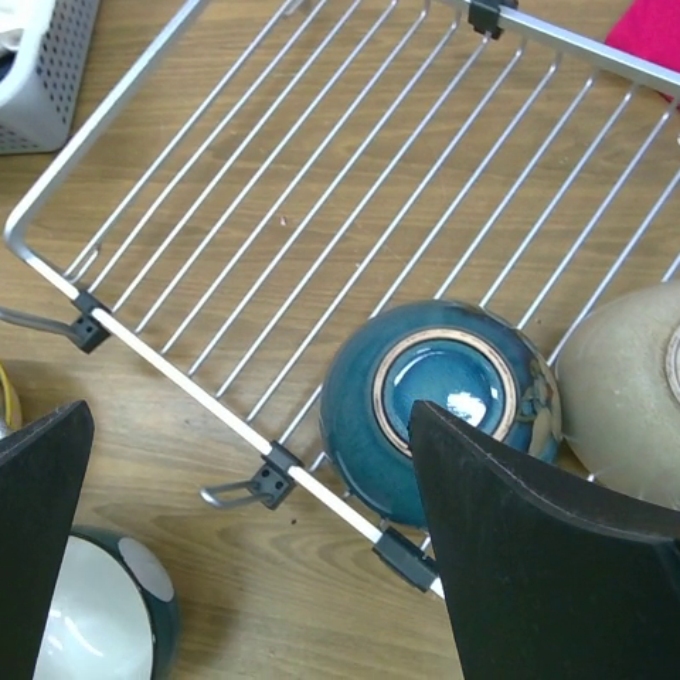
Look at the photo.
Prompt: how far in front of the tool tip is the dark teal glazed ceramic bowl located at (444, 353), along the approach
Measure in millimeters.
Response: It's 72 millimeters.

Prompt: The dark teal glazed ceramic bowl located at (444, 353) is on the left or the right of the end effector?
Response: right

